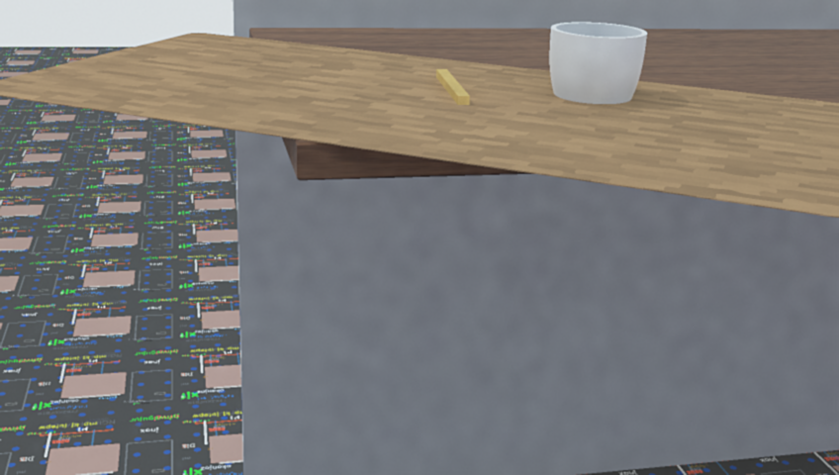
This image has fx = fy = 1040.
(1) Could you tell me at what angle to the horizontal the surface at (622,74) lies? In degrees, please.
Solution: 83
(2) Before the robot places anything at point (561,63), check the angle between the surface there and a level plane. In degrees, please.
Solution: 85
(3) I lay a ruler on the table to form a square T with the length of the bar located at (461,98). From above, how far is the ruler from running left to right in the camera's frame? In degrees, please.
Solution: 9
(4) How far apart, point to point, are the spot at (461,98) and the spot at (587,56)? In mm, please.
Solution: 113
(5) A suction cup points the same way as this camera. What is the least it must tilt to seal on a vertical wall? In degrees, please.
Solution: 20
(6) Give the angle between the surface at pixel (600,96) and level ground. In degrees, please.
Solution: 75
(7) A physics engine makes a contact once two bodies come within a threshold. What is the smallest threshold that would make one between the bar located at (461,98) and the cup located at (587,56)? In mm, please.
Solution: 82
